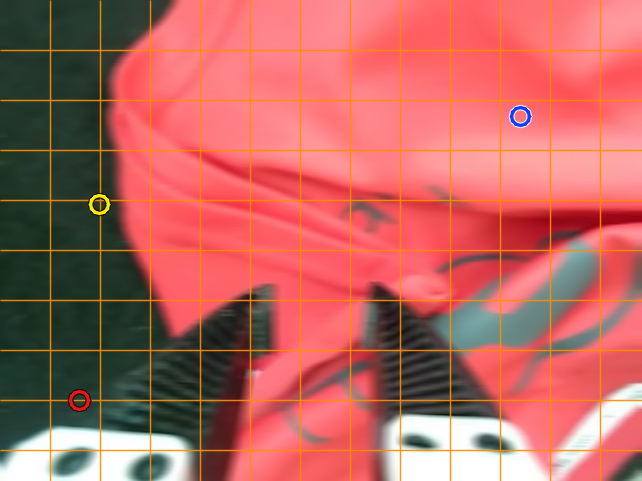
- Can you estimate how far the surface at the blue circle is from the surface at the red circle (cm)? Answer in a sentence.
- distance from the surface at the red circle to the surface at the blue circle is roughly 19.7 centimetres
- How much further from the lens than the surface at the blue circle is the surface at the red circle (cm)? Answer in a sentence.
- The range offset of the surface at the red circle beyond the surface at the blue circle is 3.8 centimetres.
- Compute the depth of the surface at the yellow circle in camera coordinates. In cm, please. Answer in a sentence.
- Relative to the camera, the surface at the yellow circle sits at a depth of 17.5 centimetres.
